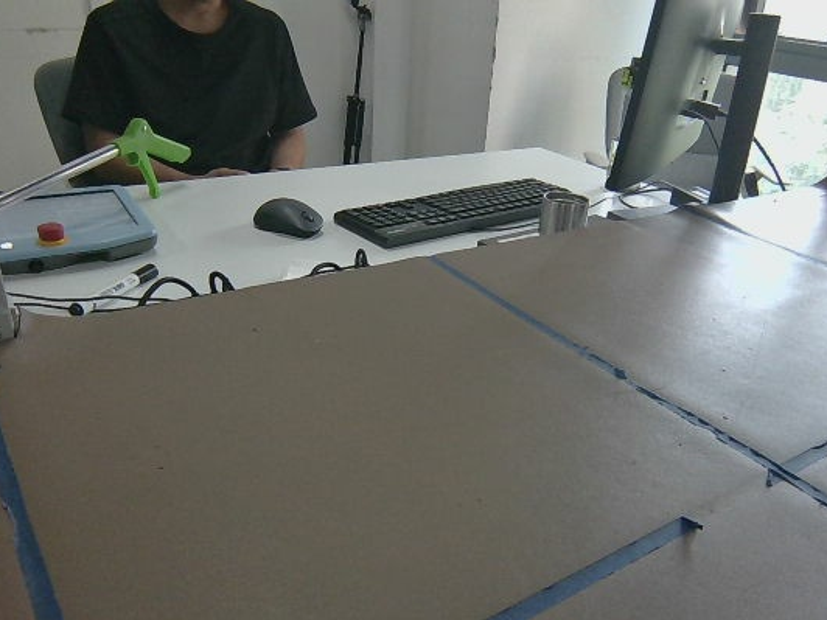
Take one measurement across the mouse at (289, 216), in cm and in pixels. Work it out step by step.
Actual size ≈ 9.5 cm
Edge pixels: (256, 210), (322, 223)
Size in pixels = √((322 − 256)² + (223 − 210)²) = 67 px
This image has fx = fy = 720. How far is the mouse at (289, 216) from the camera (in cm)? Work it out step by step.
Distance from the camera = focal length × actual size ÷ size in pixels = 720 × 9.5 ÷ 67 = 102.1 cm
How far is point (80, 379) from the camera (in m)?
0.484
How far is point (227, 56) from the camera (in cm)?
156.8
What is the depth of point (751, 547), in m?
0.389
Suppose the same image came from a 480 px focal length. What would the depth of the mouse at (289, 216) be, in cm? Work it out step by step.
Distance from the camera = focal length × actual size ÷ size in pixels = 480 × 9.5 ÷ 67 = 68.1 cm
